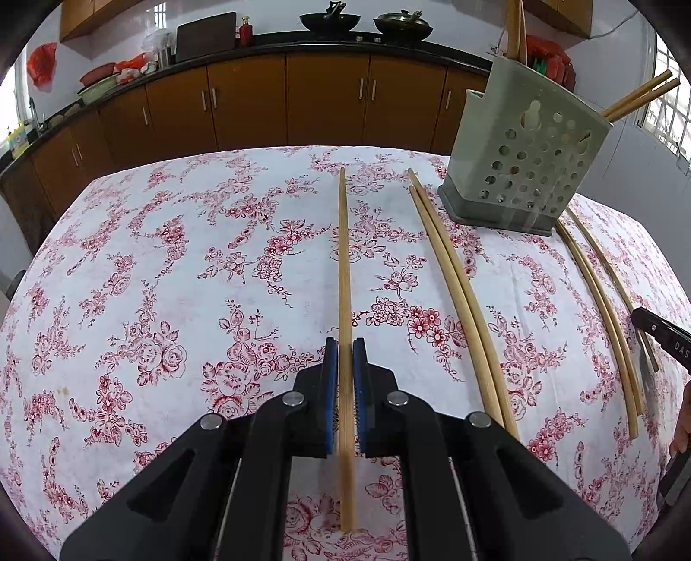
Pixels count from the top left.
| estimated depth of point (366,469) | 9 centimetres |
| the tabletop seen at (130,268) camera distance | 15 centimetres |
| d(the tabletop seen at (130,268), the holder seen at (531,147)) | 32 centimetres |
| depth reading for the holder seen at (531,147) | 15 centimetres |
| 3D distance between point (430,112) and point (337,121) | 48 centimetres |
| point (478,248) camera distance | 19 centimetres |
